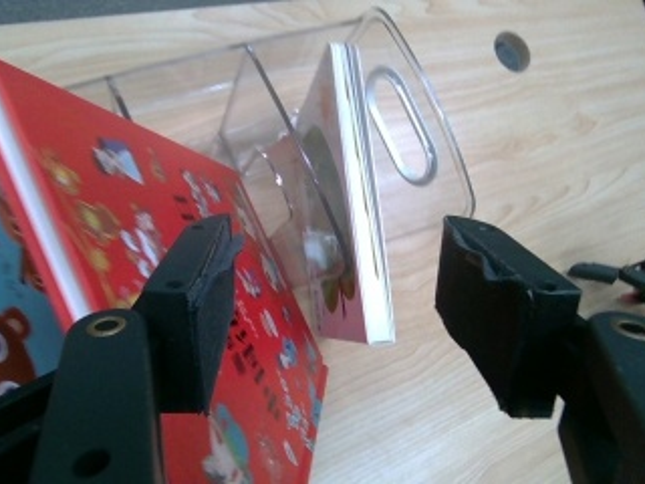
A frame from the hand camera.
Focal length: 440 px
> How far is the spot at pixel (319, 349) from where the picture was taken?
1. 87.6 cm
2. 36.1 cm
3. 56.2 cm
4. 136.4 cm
2
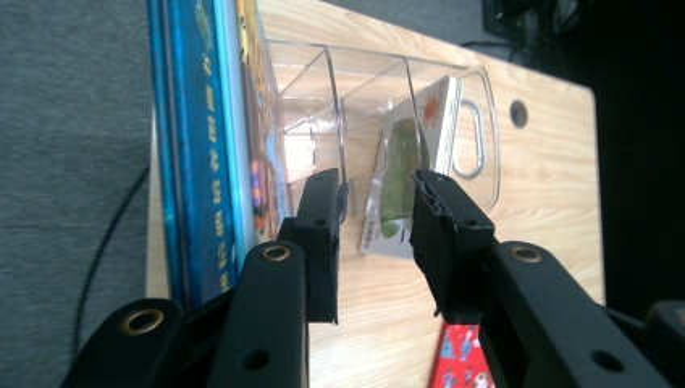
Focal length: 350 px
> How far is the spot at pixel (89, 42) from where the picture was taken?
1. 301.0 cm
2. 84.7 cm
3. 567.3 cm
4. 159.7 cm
2
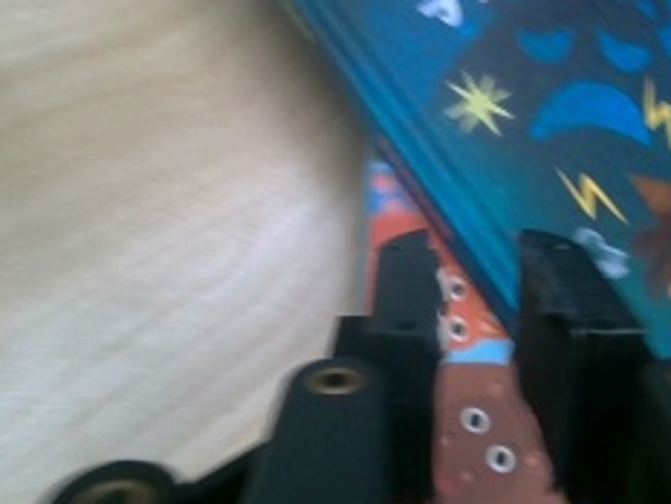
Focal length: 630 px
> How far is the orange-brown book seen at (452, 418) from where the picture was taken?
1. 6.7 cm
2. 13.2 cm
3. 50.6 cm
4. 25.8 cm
2
